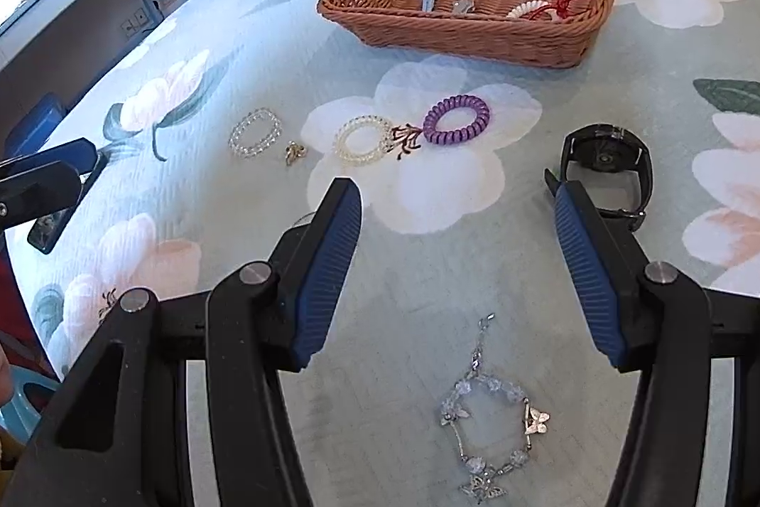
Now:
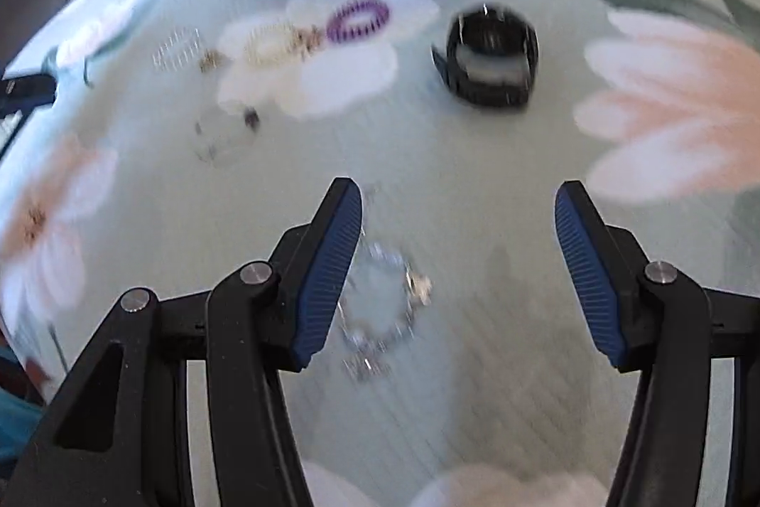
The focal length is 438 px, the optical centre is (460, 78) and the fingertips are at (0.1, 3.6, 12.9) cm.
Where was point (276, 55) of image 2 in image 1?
[369, 153]
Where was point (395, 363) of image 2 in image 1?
[510, 484]
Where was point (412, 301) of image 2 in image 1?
[531, 433]
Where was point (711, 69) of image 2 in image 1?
out of view
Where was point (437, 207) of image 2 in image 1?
[554, 341]
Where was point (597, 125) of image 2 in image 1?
[706, 248]
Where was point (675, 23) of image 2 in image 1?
out of view
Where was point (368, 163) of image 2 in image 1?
[481, 291]
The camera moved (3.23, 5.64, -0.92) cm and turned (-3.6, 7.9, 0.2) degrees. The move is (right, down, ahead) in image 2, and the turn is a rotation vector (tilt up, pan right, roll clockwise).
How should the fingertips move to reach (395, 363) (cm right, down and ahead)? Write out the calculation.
Match in image 1: (510, 484)
Lens distortion: too large to triangulate
Estimated depth ≈ 15.6 cm
Right of the camera ≈ -2.8 cm
Down from the camera ≈ 12.1 cm
From the fingertips = (right, down, depth) - fingertips = (-2.8, 12.1, 15.6) - (0.1, 3.6, 12.9) = (-2.9, 8.5, 2.7) cm
Between the fingers? no
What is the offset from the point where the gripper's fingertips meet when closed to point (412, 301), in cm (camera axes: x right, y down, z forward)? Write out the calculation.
Match in image 1: (531, 433)
Lens distortion: too large to triangulate
Estimated depth ≈ 17.7 cm
Right of the camera ≈ -2.1 cm
Down from the camera ≈ 10.0 cm
From the fingertips = (right, down, depth) - fingertips = (-2.1, 10.0, 17.7) - (0.1, 3.6, 12.9) = (-2.2, 6.4, 4.8) cm
Between the fingers? no
